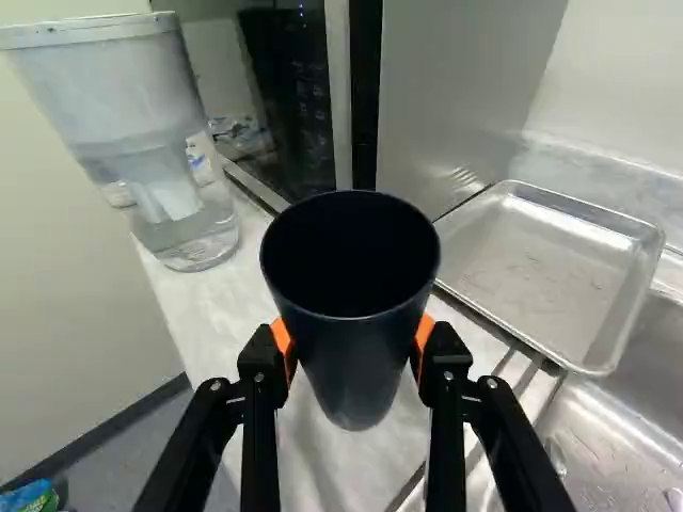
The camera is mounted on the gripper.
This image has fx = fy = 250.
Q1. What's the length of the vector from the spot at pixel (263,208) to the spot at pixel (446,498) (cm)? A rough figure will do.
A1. The distance is about 46 cm.

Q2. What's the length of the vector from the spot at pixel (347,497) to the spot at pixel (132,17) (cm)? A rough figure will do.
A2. The distance is about 38 cm.

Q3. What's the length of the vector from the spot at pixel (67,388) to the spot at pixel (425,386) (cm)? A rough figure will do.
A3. The distance is about 117 cm.

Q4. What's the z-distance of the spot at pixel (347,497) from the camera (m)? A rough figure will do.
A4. I'd say 0.18 m.

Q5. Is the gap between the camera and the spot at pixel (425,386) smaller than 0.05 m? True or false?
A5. False

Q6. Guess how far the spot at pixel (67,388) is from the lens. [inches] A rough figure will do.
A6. Close to 30 in.

